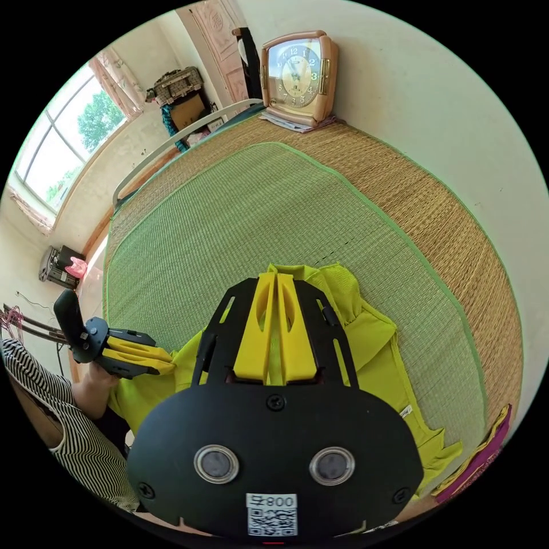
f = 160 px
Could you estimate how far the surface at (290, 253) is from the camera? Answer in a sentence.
I'd estimate 0.222 m.
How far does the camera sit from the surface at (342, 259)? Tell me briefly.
Close to 0.202 m.
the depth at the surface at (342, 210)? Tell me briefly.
0.225 m, roughly.
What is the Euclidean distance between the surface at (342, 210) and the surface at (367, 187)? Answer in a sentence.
I get 0.080 m.
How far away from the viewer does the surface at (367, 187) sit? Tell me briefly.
Approximately 0.230 m.
